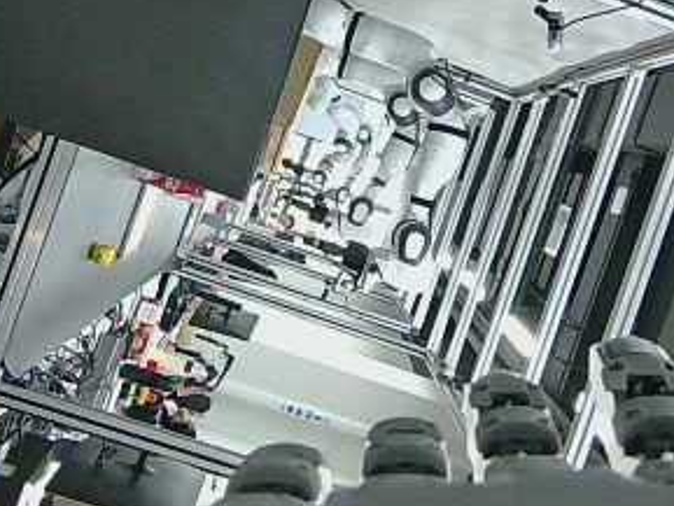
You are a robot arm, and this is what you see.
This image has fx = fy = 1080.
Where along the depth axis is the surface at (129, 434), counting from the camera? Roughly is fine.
I'd estimate 217 cm.
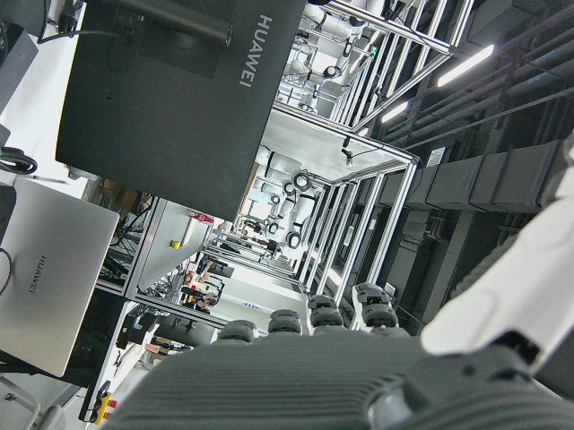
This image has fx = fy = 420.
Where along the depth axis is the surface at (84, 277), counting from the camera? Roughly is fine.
I'd estimate 74 cm.
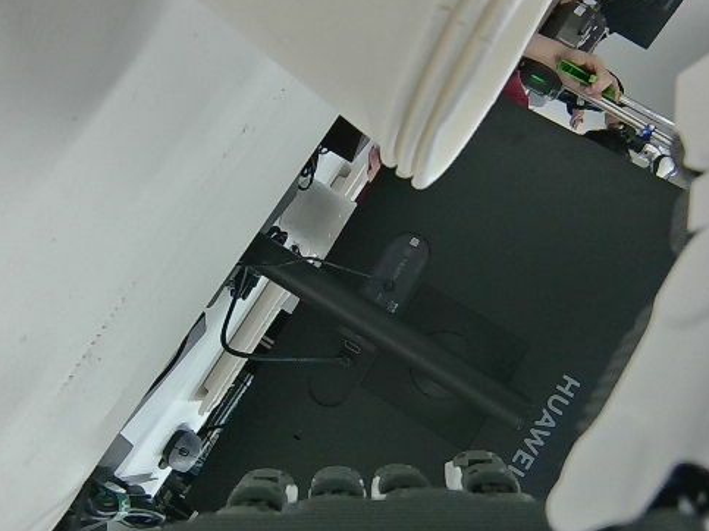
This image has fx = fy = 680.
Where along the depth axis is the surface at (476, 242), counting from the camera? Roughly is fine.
I'd estimate 68 cm.
